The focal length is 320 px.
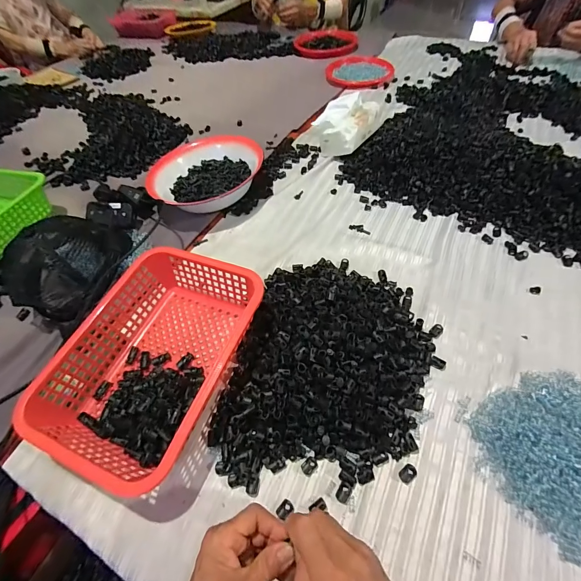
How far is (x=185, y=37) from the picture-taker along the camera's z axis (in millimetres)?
1371

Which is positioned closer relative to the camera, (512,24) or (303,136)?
(303,136)

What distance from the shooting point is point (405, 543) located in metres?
0.34

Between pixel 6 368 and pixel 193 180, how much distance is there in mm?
492

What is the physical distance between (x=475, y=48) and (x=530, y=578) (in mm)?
1446

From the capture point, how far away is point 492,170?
623mm

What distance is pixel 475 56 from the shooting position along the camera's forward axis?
1073 millimetres

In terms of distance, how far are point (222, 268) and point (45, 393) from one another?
0.898 ft

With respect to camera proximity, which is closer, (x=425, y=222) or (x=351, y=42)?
(x=425, y=222)

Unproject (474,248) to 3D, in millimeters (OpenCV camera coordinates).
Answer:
(332, -75, 577)

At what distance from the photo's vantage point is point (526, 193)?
59.2 cm

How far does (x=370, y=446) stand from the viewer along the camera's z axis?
1.273 ft

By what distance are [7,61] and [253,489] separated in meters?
2.10

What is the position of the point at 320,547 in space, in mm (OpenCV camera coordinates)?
(22, 195, 243)

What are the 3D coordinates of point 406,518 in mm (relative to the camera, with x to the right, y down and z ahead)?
(128, 253, 355)

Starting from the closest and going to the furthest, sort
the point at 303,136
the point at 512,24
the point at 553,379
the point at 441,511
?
the point at 441,511 < the point at 553,379 < the point at 303,136 < the point at 512,24

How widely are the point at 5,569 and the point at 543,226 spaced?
3.621 ft

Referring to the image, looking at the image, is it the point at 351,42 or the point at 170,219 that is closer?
the point at 170,219

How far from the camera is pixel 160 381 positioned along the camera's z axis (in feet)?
1.48

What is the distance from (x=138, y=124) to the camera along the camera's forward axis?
0.86m

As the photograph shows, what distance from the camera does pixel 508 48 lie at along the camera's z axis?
106.3 centimetres

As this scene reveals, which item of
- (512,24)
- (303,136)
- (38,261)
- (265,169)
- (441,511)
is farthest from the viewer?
(512,24)

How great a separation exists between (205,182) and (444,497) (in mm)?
702
